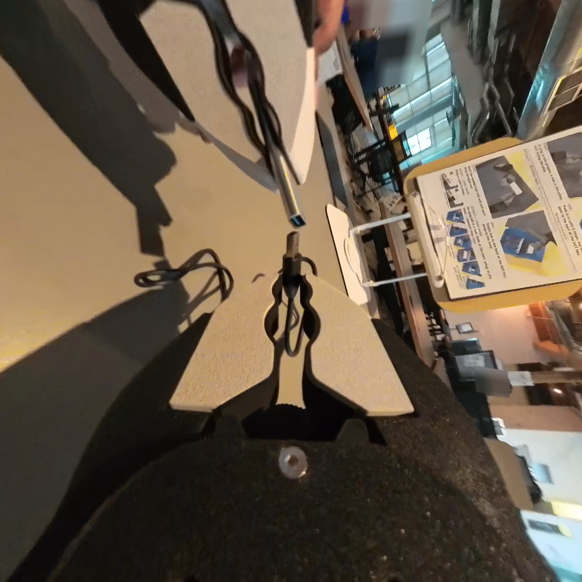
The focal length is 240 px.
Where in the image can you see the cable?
(292, 330)

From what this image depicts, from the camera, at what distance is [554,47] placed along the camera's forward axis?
277.9cm

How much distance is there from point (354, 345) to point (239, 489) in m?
0.05

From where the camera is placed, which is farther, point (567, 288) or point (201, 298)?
point (567, 288)

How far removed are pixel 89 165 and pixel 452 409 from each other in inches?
8.91

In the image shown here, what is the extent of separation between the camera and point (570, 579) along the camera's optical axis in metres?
4.01

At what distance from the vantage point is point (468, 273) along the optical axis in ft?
1.59

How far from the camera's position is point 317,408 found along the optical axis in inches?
2.90

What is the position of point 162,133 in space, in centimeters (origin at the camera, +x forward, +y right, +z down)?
(21.2, -11.2, -13.7)

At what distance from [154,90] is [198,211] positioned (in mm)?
110

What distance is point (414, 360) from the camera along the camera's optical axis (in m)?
0.08

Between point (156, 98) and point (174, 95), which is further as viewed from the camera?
point (156, 98)

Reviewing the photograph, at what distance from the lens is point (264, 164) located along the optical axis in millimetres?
129

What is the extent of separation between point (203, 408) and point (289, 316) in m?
0.10

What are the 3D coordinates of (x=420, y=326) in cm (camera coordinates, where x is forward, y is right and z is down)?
(175.2, 93.2, 25.8)

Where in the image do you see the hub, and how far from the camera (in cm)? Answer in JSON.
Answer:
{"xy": [288, 195], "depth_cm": 11.9}

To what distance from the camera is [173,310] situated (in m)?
0.18

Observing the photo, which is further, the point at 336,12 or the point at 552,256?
the point at 552,256

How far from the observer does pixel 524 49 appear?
420.3 cm

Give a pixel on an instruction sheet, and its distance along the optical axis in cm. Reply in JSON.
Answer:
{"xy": [516, 214], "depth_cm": 47.5}
